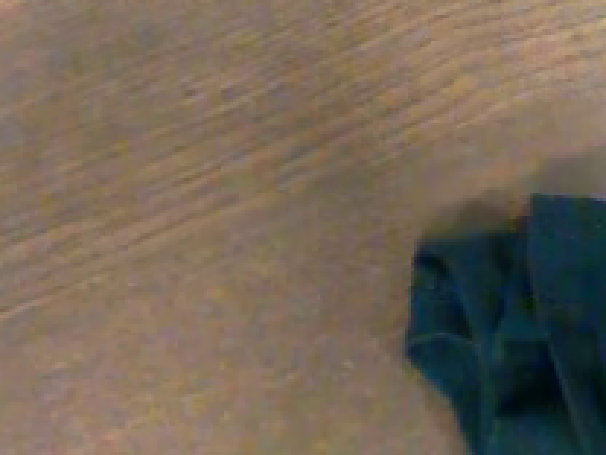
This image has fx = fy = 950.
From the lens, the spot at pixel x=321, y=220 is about 0.353 metres away.
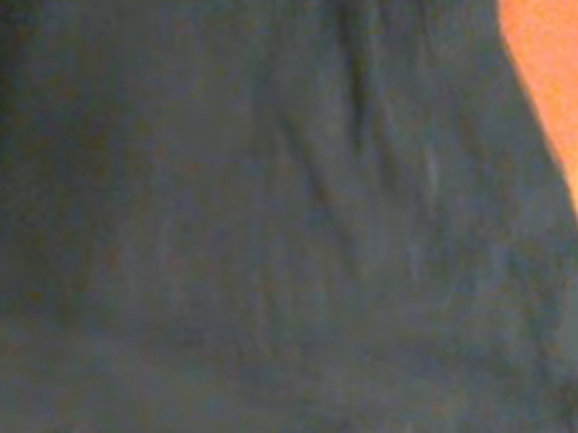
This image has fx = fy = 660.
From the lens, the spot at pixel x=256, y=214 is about 0.262 metres away.
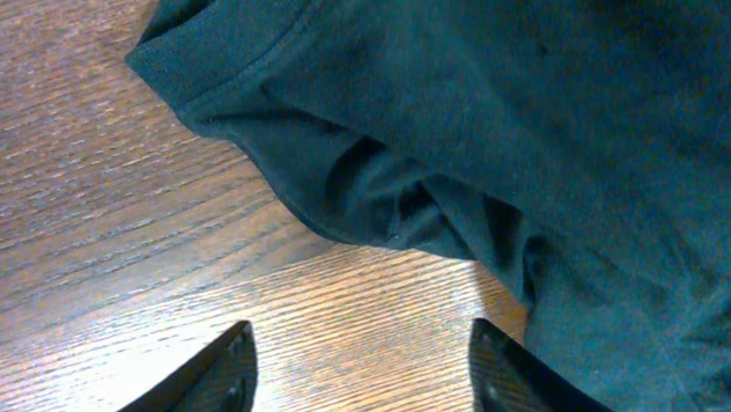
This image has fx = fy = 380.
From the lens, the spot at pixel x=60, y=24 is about 0.107 metres away.
